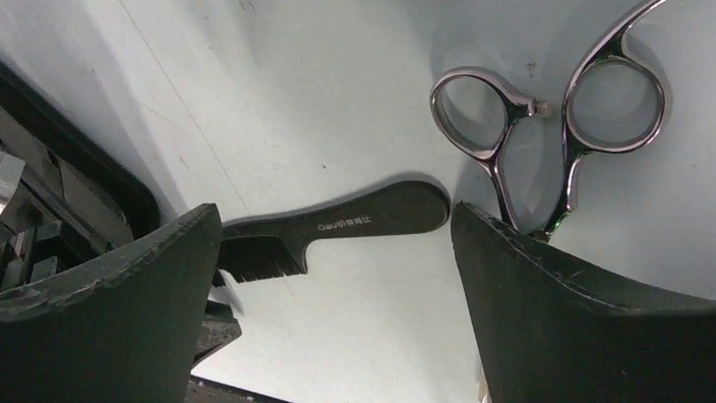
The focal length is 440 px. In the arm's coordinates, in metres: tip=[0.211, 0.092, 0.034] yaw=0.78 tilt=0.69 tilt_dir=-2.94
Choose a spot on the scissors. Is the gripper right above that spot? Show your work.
Scissors: at (610, 52)
Spot straight below the gripper: (371, 180)
Offset right in the image ≈ 0.065 m
Offset up in the image ≈ 0.060 m
Image right, in the arm's axes = (cos(yaw), sin(yaw)) = (cos(0.78), sin(0.78)) = (0.711, 0.703)
Image up, in the arm's axes = (-sin(yaw), cos(yaw)) = (-0.703, 0.711)
Move = offset right × image right + offset up × image up = 0.065 × (0.711, 0.703) + 0.060 × (-0.703, 0.711) = (0.004, 0.088) m
Target = tip + move = (0.211, 0.092) + (0.004, 0.088) = (0.215, 0.180) m
Length of the move = √(0.004² + 0.088²) = 0.088 m
Lined up (within 0.02 m)? 0.088 ≥ 0.02, so no
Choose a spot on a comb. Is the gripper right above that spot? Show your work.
Comb: at (404, 209)
Spot straight below the gripper: (371, 180)
Offset right in the image ≈ 0.015 m
Offset up in the image ≈ -0.008 m
Image right, in the arm's axes = (cos(yaw), sin(yaw)) = (cos(0.78), sin(0.78)) = (0.711, 0.703)
Image up, in the arm's axes = (-sin(yaw), cos(yaw)) = (-0.703, 0.711)
Move = offset right × image right + offset up × image up = 0.015 × (0.711, 0.703) + (-0.008) × (-0.703, 0.711) = (0.016, 0.005) m
Target = tip + move = (0.211, 0.092) + (0.016, 0.005) = (0.227, 0.097) m
Length of the move = √(0.016² + 0.005²) = 0.017 m
Lined up (within 0.02 m)? 0.017 < 0.02, so yes
